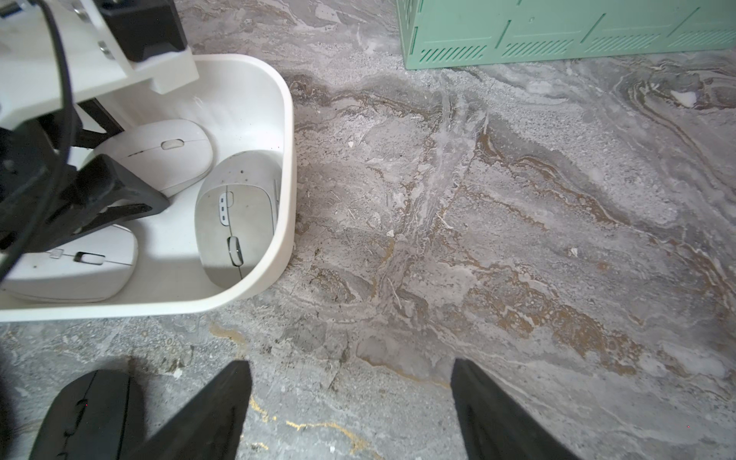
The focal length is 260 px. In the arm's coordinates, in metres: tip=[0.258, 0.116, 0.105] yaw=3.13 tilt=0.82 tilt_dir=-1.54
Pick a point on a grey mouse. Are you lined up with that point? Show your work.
Grey mouse: pixel (237, 215)
Where the gripper would land if lowered straight down: (361, 351)
Gap right in the image ~ -0.083 m
Gap up in the image ~ 0.081 m
Image right, in the arm's axes = (cos(yaw), sin(yaw)) = (cos(3.13), sin(3.13)) = (-1.000, 0.012)
Image up, in the arm's axes = (-sin(yaw), cos(yaw)) = (-0.012, -1.000)
Move = gap right * image right + gap up * image up = -0.083 * (-1.000, 0.012) + 0.081 * (-0.012, -1.000) = (0.082, -0.082) m
Target = tip + move = (0.258, 0.116) + (0.082, -0.082) = (0.340, 0.034) m
Distance to move = sqrt(0.082**2 + (-0.082)**2) = 0.116 m
Lined up (within 0.02 m)? 0.116 >= 0.02, so no
